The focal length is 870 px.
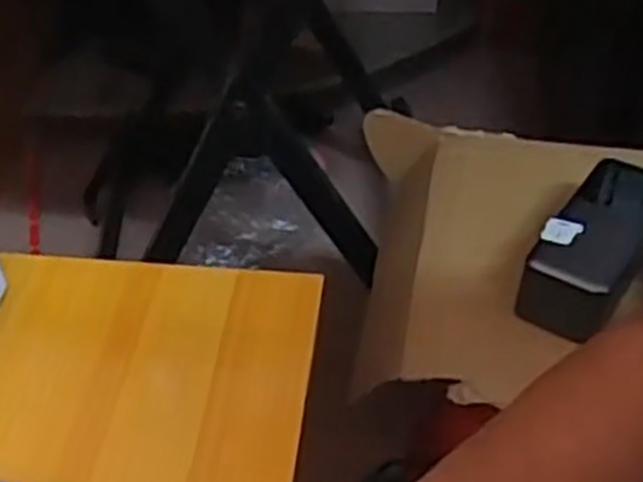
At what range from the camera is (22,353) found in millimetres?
449

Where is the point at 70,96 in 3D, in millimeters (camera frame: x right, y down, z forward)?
(-400, -231, 1366)

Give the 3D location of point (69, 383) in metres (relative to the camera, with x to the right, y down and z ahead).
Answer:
(-0.131, 0.074, 0.438)

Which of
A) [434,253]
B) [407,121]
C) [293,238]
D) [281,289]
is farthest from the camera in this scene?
[293,238]

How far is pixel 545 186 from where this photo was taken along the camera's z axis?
2.292 ft

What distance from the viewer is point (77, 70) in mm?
1332

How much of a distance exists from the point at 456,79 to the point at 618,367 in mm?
1370

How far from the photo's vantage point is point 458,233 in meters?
0.655

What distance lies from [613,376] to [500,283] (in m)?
0.242

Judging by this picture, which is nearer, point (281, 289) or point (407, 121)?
point (281, 289)

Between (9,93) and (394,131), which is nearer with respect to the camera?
(394,131)

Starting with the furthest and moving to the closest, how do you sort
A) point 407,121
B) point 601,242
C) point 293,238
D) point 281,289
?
point 293,238, point 407,121, point 601,242, point 281,289

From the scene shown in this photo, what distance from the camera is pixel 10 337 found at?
458 mm

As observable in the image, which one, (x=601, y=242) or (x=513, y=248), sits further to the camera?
(x=513, y=248)

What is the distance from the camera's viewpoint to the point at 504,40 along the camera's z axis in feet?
5.365

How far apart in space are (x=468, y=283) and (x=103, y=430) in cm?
28.9

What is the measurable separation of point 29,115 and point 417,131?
0.839 meters

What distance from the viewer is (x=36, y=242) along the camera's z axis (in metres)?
1.266

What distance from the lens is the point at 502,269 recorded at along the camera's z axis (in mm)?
626

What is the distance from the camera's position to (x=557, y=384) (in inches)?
14.99

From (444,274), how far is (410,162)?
18.9 cm

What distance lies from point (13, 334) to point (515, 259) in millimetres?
349

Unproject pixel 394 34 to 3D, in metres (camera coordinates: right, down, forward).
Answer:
(0.125, -0.362, 1.574)
